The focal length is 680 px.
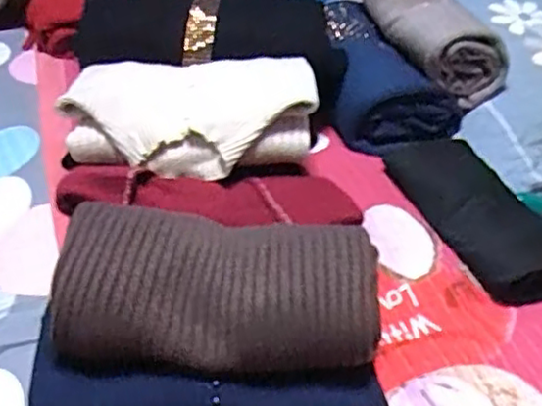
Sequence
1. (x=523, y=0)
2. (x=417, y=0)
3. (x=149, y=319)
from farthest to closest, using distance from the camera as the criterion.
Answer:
(x=523, y=0) > (x=417, y=0) > (x=149, y=319)

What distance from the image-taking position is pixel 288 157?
686mm

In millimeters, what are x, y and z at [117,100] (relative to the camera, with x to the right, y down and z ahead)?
(-160, -107, 697)

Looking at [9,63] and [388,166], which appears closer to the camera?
[388,166]

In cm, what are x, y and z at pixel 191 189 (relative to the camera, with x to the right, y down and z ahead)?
(-7.8, -1.4, 66.6)

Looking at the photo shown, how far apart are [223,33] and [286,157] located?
20.1cm

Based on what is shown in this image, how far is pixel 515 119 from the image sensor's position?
84.5cm

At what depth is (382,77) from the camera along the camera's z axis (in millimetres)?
814

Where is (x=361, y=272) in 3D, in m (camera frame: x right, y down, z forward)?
(0.068, 0.053, 0.527)

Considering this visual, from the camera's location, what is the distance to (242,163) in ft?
2.202

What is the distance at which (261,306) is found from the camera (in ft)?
1.719

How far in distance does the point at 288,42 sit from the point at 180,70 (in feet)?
0.516

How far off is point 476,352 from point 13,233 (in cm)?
46.4

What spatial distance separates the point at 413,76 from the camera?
82.1 centimetres

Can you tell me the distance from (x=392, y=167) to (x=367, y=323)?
0.293 meters

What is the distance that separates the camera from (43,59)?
0.978m

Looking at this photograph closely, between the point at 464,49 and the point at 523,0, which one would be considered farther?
the point at 523,0

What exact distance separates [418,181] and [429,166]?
0.034m

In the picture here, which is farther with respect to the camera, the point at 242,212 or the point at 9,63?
the point at 9,63

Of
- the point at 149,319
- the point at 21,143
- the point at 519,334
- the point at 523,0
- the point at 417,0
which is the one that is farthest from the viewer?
the point at 523,0

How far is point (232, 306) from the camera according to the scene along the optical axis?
525mm

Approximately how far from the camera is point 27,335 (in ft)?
1.979

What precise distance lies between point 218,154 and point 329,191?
4.52 inches
